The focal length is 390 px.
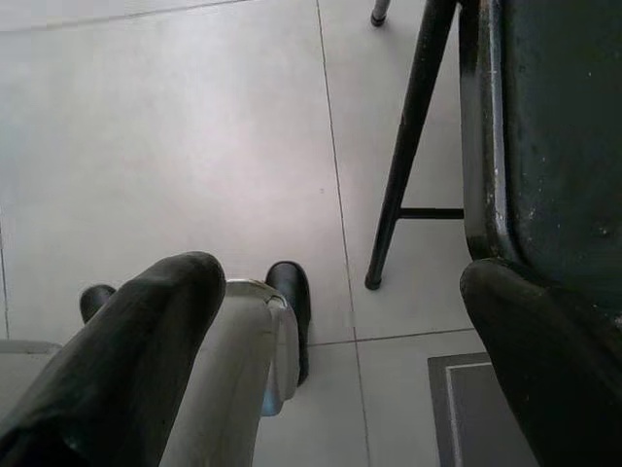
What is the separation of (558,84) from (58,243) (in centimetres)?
71.1

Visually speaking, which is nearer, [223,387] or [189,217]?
[223,387]

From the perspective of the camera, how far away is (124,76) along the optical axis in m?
0.65

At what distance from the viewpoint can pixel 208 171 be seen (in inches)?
25.10

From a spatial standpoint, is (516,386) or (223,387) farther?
(223,387)

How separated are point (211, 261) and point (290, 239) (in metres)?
0.53

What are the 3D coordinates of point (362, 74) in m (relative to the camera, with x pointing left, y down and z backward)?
(-0.082, -0.247, -0.625)

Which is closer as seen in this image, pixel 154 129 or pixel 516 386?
pixel 516 386

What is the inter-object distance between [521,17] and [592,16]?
0.125ft

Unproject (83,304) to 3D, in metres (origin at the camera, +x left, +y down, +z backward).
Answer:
(0.365, 0.119, -0.626)

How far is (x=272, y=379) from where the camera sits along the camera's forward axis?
25.4 cm

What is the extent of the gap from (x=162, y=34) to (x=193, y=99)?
122 mm

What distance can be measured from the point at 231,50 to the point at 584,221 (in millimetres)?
584

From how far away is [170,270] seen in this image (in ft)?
0.28

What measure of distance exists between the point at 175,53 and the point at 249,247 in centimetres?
34.3

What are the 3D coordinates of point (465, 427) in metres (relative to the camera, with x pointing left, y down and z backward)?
(-0.241, 0.310, -0.612)

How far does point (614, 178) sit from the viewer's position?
217 mm

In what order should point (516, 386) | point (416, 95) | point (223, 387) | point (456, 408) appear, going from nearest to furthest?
point (516, 386)
point (223, 387)
point (416, 95)
point (456, 408)

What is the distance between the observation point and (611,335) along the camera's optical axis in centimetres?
6.3

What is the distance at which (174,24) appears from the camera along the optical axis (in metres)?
0.65

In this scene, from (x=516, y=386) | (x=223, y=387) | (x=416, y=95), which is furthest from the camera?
(x=416, y=95)

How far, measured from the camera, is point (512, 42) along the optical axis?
0.727 ft

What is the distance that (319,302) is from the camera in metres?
0.62
